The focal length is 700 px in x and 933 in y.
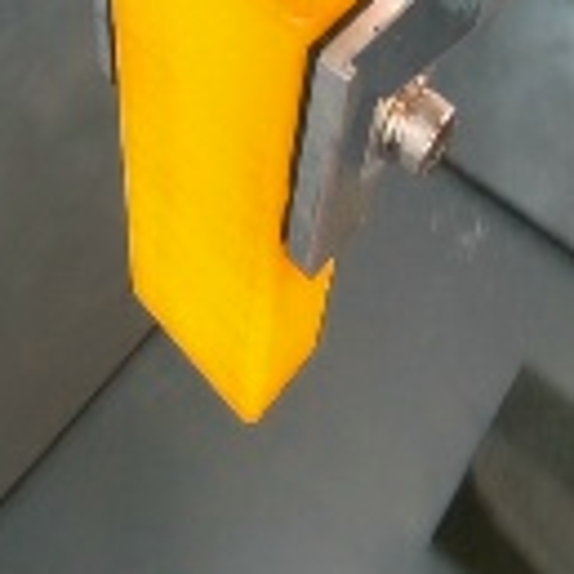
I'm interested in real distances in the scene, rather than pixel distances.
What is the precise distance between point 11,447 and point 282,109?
0.365m

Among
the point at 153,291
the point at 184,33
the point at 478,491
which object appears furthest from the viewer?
the point at 478,491

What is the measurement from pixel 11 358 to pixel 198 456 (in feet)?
0.430

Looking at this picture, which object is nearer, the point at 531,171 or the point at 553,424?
the point at 553,424

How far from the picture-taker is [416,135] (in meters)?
0.109

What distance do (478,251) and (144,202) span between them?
0.449 m

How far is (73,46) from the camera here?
0.446 m

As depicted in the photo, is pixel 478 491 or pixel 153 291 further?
pixel 478 491

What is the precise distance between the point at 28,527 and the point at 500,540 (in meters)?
0.279

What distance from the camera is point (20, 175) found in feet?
1.385

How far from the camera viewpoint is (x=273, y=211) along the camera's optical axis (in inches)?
5.14

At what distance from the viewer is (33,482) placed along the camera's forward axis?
0.435 m

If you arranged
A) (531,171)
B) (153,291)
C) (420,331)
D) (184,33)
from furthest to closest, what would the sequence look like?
(531,171), (420,331), (153,291), (184,33)

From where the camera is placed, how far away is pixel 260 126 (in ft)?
0.402

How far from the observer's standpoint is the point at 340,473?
470 mm

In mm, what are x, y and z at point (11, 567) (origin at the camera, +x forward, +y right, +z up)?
(408, -168, -129)

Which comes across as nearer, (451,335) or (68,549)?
(68,549)

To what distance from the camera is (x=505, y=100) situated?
23.21 inches

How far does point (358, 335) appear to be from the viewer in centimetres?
52.3

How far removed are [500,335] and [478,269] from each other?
0.153 feet

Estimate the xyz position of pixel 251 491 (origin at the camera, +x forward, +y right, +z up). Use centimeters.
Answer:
(45.5, -2.4, -9.9)

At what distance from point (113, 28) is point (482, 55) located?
503 mm

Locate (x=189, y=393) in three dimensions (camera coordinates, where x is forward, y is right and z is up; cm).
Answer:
(48.1, -6.9, -5.5)
